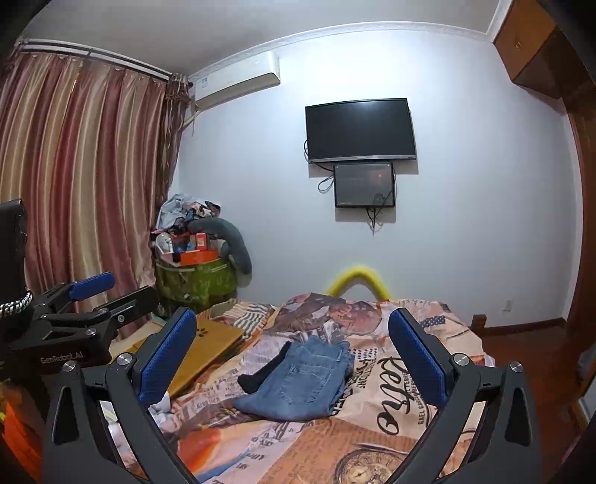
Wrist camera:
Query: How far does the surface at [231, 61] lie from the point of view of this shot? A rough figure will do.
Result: 1.63 meters
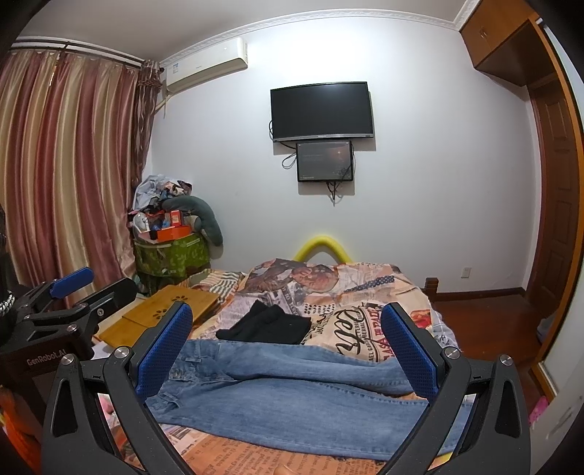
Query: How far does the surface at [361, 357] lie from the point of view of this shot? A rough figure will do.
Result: 0.49 meters
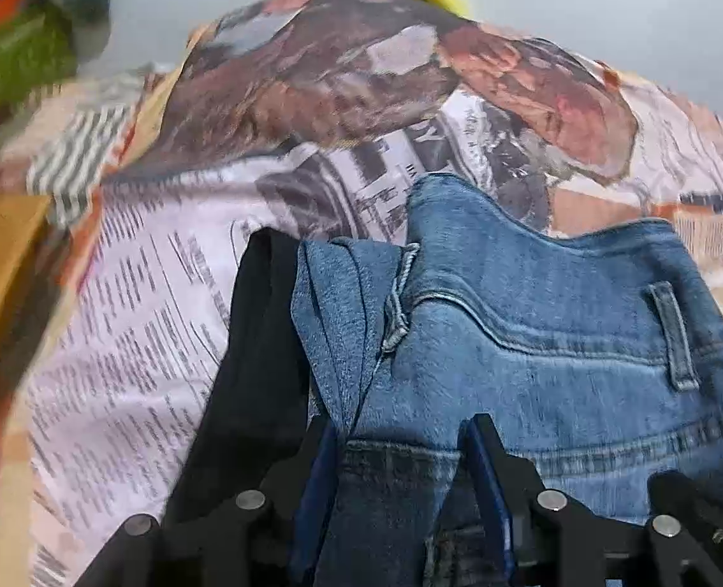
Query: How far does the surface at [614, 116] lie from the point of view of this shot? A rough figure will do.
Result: 0.29 meters
